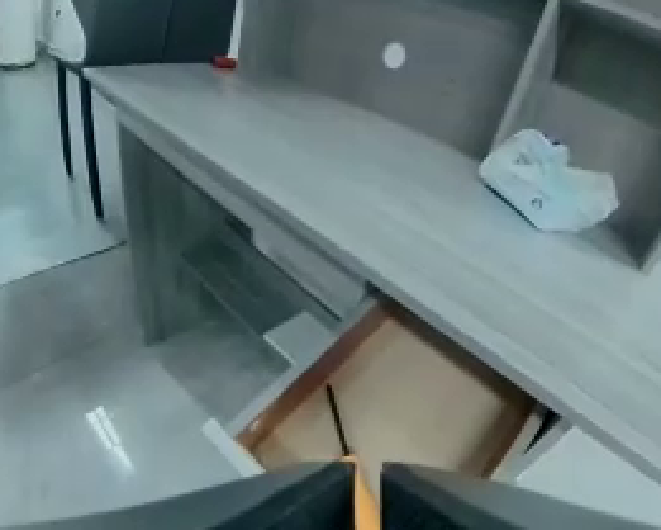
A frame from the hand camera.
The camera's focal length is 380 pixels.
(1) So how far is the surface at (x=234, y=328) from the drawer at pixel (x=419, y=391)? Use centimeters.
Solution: 87.6 centimeters
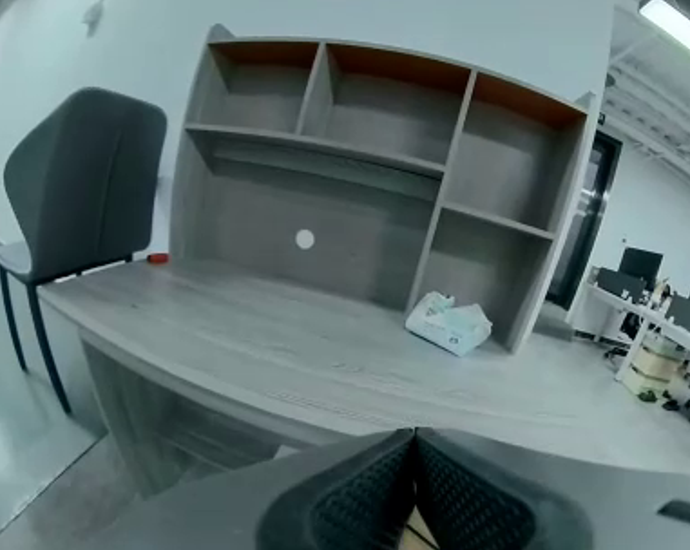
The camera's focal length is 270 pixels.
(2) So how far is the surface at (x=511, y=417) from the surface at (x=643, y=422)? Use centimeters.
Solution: 227.5 centimeters
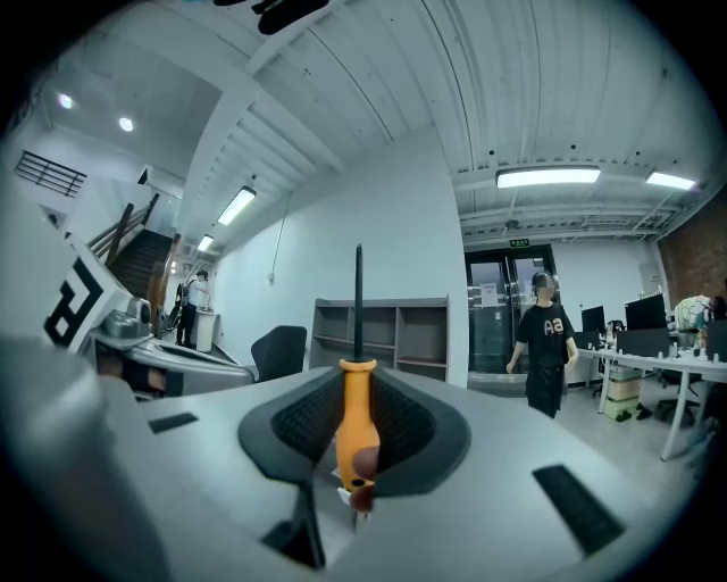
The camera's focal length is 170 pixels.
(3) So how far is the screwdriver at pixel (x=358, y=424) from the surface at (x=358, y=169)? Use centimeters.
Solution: 188.3 centimeters
